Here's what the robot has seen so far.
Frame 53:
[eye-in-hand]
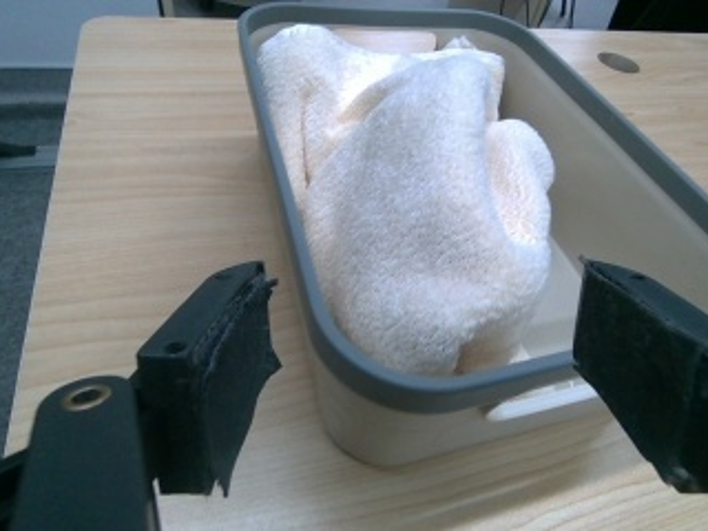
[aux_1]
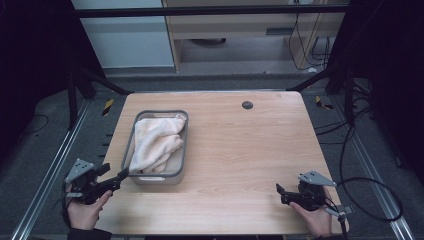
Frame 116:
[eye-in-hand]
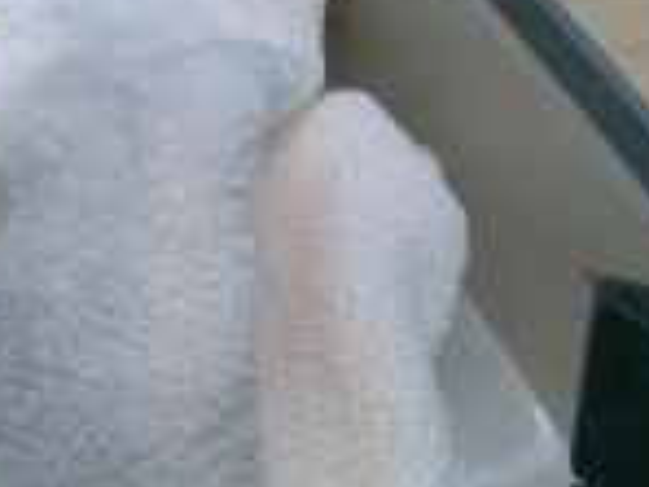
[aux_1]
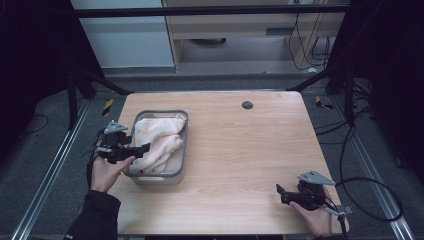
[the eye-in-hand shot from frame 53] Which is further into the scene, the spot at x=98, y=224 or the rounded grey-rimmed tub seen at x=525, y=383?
The spot at x=98, y=224.
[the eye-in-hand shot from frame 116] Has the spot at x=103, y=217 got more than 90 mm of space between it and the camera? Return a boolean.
True
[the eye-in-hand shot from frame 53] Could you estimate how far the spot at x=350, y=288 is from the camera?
178 mm.
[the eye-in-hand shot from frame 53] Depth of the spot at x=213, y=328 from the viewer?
75 mm.
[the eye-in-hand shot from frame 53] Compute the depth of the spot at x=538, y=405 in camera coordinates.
177 mm.
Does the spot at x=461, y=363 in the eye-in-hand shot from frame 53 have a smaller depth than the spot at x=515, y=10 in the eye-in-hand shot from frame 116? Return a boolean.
True
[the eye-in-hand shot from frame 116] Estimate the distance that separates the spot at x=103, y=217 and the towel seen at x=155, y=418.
36 mm.
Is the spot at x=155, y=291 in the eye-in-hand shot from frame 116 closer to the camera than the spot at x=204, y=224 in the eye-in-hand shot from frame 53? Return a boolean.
True
